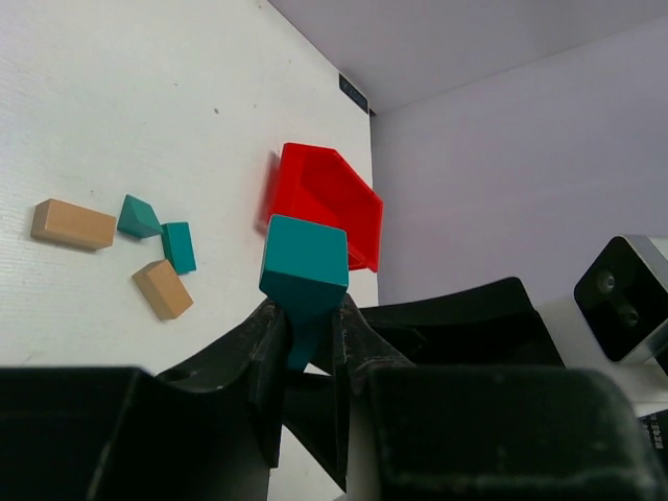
**Question:** If the left and right halves of the photo were swapped, would the tan-brown block at 159,282 end up in the left half? Return JSON.
**Answer:** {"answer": "no"}

**Question:** If this photo were rotated 180 degrees, would the teal block at 177,244 end up right of centre? Return JSON.
**Answer:** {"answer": "yes"}

